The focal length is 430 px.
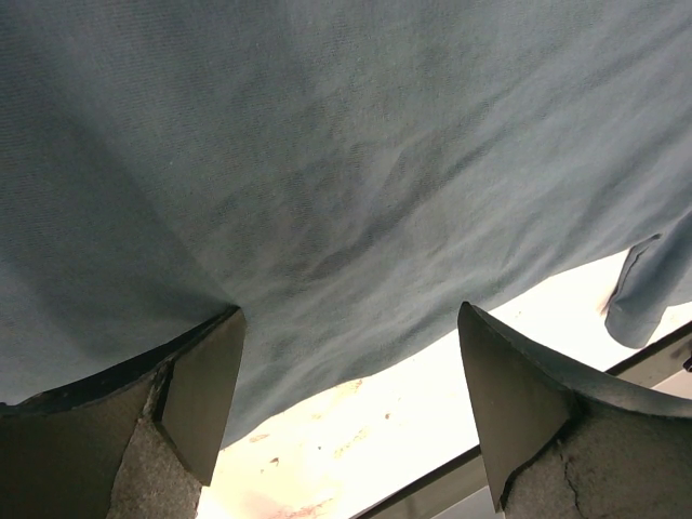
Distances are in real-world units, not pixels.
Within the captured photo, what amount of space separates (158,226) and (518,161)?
0.127 meters

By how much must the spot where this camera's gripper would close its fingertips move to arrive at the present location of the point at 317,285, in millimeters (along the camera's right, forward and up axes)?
(-11, 7, 10)

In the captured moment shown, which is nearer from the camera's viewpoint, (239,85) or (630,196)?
(239,85)

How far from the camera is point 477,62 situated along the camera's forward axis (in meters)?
0.123

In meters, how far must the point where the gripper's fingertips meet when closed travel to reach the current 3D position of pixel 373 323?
0.036

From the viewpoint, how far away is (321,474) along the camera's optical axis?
0.281 meters

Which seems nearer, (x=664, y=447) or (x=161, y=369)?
(x=664, y=447)

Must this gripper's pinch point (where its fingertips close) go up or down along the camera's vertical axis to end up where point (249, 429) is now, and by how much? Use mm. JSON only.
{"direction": "down", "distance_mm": 61}

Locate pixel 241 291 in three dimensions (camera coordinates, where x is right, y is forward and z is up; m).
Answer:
(-0.038, 0.145, -0.010)

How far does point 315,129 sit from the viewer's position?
0.382 ft

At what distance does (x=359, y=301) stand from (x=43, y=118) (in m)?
0.115

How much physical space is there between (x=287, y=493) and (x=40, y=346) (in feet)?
0.681

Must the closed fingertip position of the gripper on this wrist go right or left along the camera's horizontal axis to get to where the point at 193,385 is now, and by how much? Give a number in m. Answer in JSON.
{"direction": "left", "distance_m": 0.037}

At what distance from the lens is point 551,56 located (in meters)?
0.133

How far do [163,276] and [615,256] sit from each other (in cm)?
24.5

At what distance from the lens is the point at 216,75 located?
97 mm

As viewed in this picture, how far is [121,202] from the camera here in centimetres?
10.8

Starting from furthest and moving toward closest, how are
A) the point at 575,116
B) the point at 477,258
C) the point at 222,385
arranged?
the point at 477,258, the point at 575,116, the point at 222,385

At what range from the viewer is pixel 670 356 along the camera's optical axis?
0.462m

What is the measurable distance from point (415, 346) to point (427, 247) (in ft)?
0.212

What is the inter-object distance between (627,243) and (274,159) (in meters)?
0.199

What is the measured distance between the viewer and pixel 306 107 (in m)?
0.111

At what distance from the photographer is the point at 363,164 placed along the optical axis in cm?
13.1

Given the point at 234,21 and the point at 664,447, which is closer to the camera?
the point at 664,447

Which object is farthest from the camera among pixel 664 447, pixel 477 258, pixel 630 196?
pixel 630 196

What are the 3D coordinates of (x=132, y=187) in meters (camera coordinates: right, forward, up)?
(-0.055, 0.106, 0.019)

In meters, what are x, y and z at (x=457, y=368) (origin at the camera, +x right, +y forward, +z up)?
(0.065, 0.259, -0.066)
